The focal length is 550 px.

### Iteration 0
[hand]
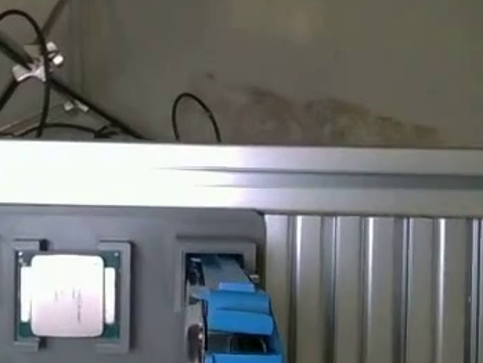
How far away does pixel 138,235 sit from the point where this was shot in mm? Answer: approx. 291 mm
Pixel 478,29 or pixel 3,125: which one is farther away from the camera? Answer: pixel 478,29
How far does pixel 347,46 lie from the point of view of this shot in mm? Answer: approx. 1196 mm

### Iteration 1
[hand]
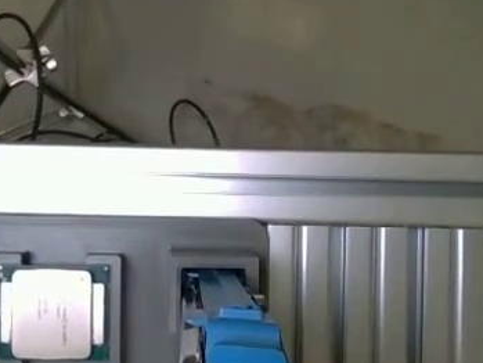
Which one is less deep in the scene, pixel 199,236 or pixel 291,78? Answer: pixel 199,236
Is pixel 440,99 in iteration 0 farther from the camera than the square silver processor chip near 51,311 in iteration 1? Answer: yes
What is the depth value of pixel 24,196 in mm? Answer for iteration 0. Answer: approx. 289 mm

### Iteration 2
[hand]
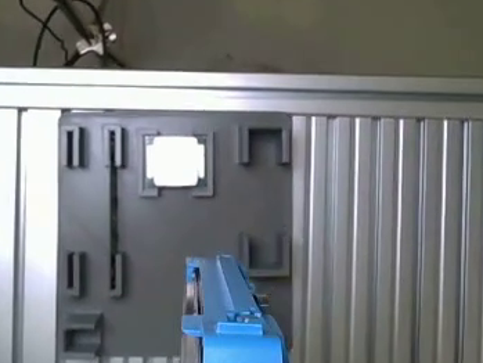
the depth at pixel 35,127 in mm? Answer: approx. 475 mm
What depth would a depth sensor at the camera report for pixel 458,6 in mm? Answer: approx. 1419 mm

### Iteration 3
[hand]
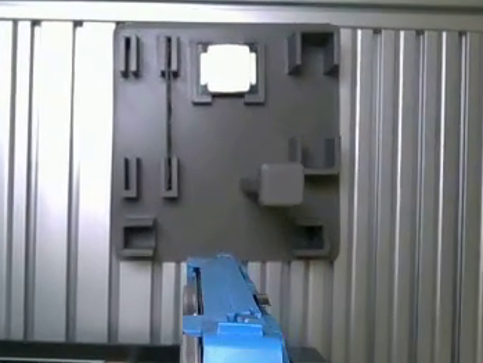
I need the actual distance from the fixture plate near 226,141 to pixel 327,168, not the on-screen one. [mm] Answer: approx. 93 mm
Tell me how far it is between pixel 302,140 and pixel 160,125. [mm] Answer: approx. 131 mm
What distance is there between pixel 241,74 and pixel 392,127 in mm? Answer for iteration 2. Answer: approx. 145 mm
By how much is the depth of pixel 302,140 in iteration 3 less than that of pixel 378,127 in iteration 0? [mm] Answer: 686 mm
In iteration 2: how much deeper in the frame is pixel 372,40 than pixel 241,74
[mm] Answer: approx. 899 mm
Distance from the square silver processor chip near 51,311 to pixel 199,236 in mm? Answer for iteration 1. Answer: approx. 79 mm
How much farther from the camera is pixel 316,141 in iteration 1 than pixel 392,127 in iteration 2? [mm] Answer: 649 mm
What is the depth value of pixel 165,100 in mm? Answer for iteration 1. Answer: approx. 1122 mm
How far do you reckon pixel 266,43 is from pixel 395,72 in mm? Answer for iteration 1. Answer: approx. 277 mm
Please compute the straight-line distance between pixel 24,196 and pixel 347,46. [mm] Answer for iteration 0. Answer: approx. 1013 mm
